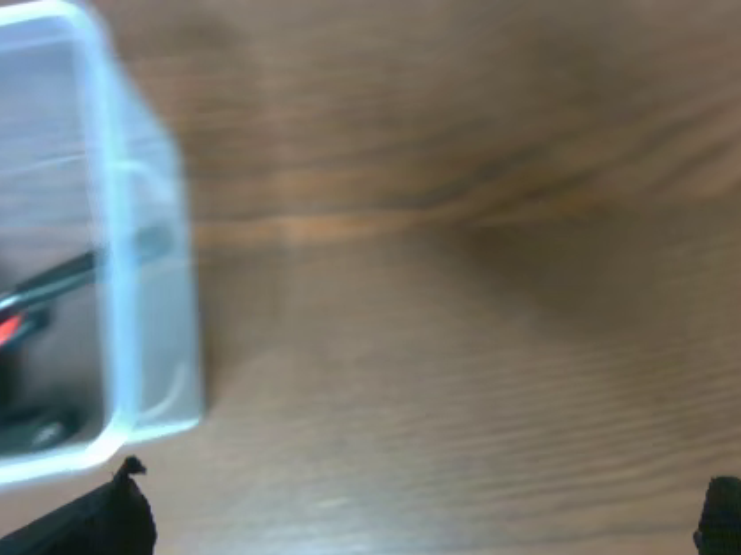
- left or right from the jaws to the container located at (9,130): left
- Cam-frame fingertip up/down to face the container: up
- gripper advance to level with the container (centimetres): 27
